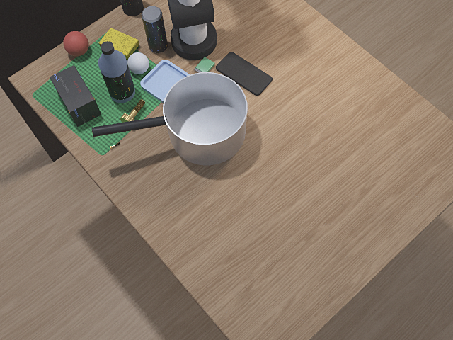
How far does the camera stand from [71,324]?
204.6cm

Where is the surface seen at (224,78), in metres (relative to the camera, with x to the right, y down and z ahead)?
(-0.004, -0.223, 1.316)

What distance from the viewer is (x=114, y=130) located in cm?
123.3

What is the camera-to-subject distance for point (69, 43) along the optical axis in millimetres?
1431

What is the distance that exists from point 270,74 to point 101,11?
771mm

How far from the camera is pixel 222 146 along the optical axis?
1261 mm

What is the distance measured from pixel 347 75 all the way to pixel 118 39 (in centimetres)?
62.8

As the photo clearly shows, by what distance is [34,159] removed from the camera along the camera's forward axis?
92.34 inches

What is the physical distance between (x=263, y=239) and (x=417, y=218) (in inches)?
14.44

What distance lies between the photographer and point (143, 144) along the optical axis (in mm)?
1367

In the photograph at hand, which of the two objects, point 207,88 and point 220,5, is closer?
point 207,88

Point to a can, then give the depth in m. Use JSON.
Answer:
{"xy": [154, 29], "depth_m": 1.393}

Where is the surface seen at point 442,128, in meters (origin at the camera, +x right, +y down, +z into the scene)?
(0.546, -0.105, 1.371)

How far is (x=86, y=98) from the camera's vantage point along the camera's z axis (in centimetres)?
134.1

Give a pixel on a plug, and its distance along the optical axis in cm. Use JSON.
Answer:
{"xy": [204, 66], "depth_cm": 145.3}

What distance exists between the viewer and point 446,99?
2439 millimetres

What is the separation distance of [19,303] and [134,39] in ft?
3.917

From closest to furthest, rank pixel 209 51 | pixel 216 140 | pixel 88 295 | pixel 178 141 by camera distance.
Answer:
pixel 178 141
pixel 216 140
pixel 209 51
pixel 88 295

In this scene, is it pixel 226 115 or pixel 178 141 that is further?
pixel 226 115
